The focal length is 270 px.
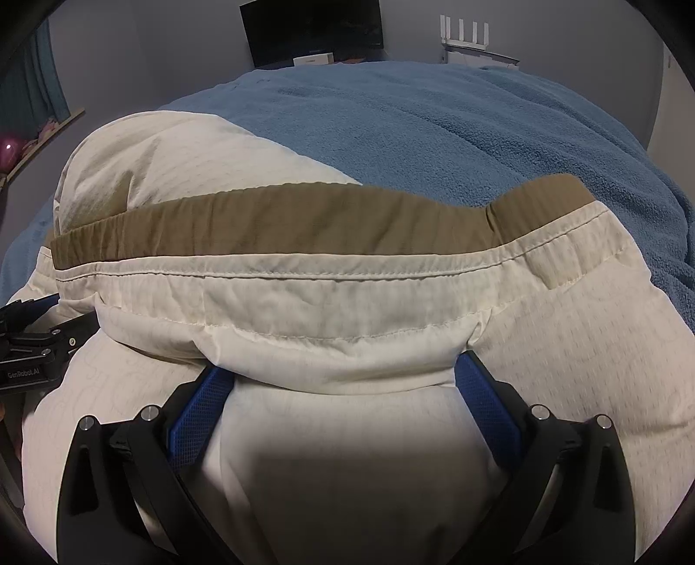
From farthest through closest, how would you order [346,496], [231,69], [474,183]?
[231,69] > [474,183] > [346,496]

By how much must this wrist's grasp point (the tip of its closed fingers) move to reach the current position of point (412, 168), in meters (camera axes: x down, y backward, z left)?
(-0.119, -0.045, -0.046)

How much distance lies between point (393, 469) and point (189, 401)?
0.07 metres

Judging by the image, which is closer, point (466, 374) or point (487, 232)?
point (466, 374)

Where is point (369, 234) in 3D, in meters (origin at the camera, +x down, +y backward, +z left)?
(-0.021, -0.112, -0.010)

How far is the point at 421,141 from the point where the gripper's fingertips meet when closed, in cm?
17.8

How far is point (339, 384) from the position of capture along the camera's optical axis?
0.329ft

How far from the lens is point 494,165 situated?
0.547ft

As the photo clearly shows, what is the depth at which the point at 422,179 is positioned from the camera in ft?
0.55

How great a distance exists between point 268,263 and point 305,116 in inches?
9.25

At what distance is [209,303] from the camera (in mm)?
106

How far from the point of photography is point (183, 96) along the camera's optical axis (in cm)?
121.4

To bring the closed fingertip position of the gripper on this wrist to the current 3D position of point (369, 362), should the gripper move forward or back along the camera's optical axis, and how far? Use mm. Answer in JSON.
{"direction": "back", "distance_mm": 30}

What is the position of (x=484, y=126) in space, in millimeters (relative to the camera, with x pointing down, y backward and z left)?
(-155, -203, -136)

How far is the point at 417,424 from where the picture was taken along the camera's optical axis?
3.54 inches

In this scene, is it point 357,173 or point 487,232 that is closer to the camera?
point 487,232

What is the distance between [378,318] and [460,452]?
0.210ft

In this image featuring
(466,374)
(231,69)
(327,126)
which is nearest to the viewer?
(466,374)

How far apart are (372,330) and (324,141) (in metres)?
0.18

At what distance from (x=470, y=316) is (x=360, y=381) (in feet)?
0.18

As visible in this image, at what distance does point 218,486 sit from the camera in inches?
2.68

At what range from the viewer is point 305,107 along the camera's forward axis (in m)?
0.27

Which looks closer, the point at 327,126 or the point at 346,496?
the point at 346,496

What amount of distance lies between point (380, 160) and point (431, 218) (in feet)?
0.30

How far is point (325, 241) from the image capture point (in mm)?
110

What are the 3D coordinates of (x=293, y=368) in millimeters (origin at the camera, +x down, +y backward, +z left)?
(33, -98, 20)

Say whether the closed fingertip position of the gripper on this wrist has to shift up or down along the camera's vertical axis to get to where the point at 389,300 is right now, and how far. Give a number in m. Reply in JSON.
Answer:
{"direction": "up", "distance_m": 0.030}
